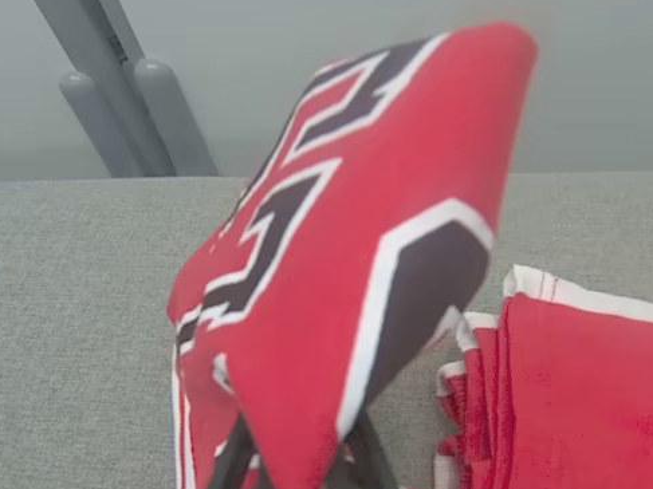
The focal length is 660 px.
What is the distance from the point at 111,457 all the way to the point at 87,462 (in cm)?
1.1

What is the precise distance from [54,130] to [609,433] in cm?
62.7

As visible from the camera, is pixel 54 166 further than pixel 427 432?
Yes

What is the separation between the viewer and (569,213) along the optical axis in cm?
33.6

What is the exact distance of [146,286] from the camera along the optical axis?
330 mm

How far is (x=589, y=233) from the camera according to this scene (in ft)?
1.070

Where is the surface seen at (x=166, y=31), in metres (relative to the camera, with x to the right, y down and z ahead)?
(-0.139, -0.185, 0.583)

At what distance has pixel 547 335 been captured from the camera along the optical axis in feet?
0.792

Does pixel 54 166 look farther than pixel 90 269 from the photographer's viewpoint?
Yes

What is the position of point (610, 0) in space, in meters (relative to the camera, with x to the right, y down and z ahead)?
(0.208, -0.178, 0.506)

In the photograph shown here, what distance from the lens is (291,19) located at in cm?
55.5

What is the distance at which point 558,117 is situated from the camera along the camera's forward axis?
60.9 centimetres

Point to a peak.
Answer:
(361,255)

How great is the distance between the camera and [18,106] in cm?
65.6

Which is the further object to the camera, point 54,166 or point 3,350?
point 54,166

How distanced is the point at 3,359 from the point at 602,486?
267mm

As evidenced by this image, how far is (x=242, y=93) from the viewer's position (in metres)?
0.635
